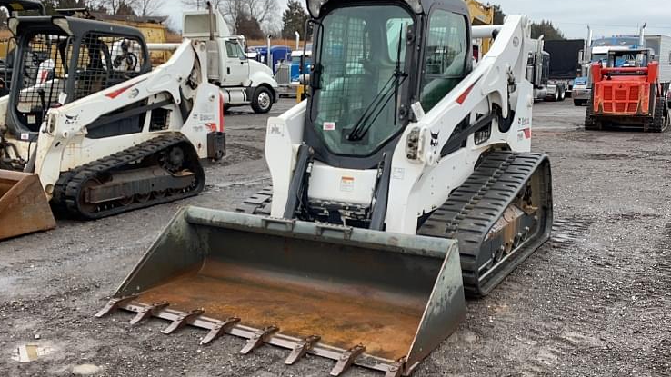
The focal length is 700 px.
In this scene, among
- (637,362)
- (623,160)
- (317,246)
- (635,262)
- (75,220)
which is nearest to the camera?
(637,362)

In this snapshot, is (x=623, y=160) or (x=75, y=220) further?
(x=623, y=160)

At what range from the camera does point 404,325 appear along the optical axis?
4308 mm

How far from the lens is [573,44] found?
98.9ft

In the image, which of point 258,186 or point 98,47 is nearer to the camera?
point 98,47

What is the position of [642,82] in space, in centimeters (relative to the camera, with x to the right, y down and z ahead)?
(744, -258, 1678)

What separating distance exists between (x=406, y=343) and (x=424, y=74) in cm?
212

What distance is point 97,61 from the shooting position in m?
8.22

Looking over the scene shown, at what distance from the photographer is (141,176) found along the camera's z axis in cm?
837

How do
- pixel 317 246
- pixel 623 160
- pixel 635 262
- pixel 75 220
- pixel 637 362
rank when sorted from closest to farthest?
pixel 637 362, pixel 317 246, pixel 635 262, pixel 75 220, pixel 623 160

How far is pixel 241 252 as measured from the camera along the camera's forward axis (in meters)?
5.15

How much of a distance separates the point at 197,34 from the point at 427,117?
613 centimetres

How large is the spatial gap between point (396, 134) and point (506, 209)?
1.17 metres

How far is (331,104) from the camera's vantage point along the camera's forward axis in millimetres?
5521

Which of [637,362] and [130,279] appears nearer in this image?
[637,362]

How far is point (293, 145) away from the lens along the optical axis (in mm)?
5291

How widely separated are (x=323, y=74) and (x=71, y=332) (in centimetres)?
264

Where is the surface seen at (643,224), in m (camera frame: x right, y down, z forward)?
(3.28, 0.39, 7.38)

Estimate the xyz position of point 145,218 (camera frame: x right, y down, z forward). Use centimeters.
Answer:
(-212, 33, 787)

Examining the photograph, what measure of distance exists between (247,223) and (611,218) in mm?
4605

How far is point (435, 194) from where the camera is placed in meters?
5.23

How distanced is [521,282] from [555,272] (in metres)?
0.43

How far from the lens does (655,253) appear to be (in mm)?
6251
